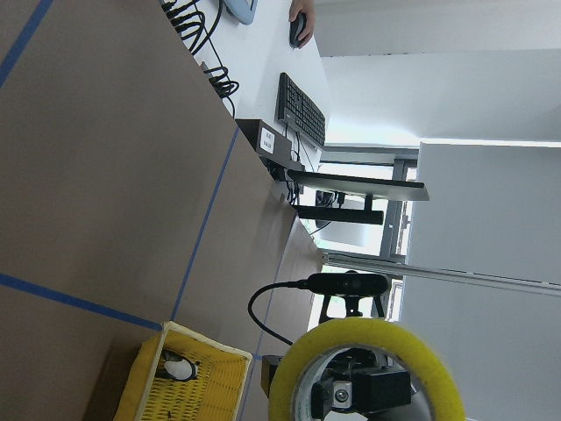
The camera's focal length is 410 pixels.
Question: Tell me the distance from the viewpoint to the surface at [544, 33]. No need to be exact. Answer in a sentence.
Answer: The surface at [544, 33] is at a depth of 1.8 m.

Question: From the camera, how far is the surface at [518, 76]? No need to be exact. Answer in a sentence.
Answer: The range from the camera to the surface at [518, 76] is 2.1 m.

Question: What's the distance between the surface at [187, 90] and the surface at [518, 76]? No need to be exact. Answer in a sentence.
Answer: In the real scene, the surface at [187, 90] and the surface at [518, 76] are separated by 2.0 m, point to point.

